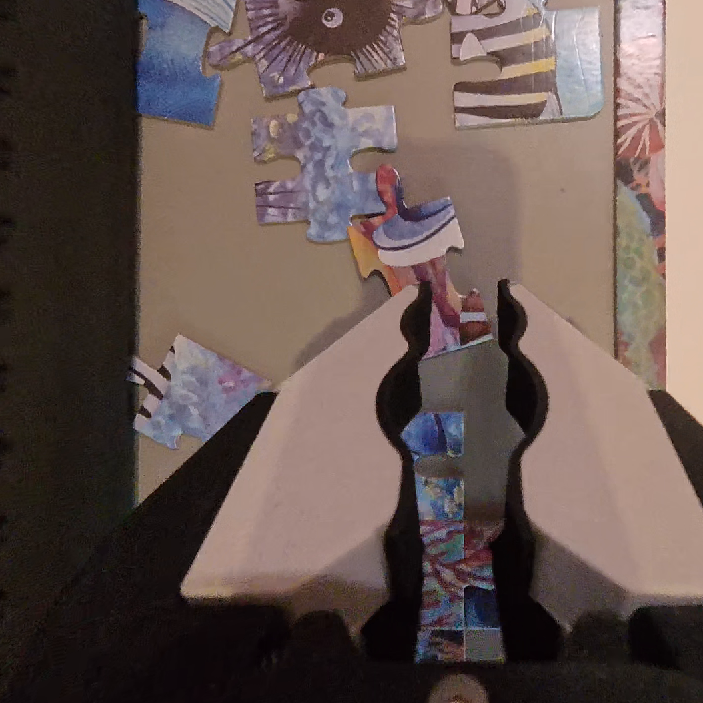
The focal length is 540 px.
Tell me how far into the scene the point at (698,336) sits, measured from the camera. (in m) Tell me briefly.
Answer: About 0.145 m.
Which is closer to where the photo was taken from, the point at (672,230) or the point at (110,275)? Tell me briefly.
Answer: The point at (672,230), by the look of it.
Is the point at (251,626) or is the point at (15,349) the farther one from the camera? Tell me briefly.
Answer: The point at (15,349) sits farther back.
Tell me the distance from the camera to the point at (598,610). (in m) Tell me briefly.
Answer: That's 0.062 m.
